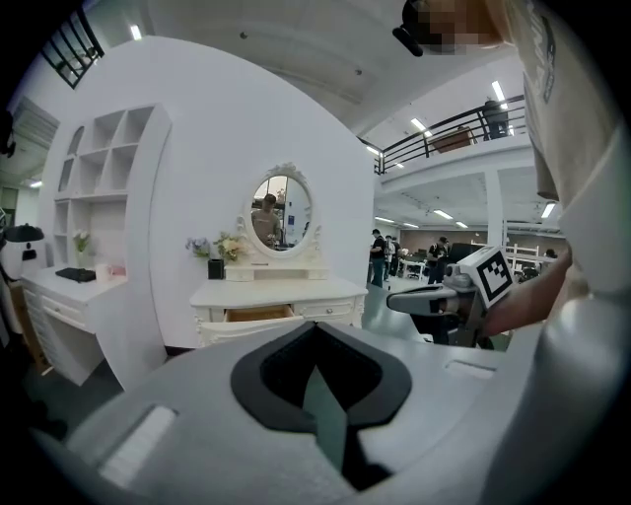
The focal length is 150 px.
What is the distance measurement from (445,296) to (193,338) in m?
1.423

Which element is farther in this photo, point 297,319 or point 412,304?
point 297,319

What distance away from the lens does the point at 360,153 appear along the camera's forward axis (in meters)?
1.353

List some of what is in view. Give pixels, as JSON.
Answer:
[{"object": "oval mirror", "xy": [281, 210]}]

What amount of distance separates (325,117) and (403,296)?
165.5cm

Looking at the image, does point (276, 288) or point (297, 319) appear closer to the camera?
point (297, 319)

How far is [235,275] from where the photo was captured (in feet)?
2.817

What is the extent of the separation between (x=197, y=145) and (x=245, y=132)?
369 millimetres

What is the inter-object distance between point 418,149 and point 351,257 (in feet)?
10.813

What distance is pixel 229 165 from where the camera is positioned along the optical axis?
35.06 inches

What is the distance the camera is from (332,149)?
1208mm

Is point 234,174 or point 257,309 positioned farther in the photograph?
point 234,174

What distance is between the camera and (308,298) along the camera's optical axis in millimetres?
761

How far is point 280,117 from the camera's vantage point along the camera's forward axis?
985 millimetres

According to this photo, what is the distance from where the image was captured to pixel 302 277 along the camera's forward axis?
110.9 centimetres

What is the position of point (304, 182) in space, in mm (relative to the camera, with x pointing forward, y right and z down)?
(1099, -87, -521)

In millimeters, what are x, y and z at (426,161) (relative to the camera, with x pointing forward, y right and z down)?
(2330, 2254, -1794)

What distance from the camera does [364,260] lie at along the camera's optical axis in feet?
4.731
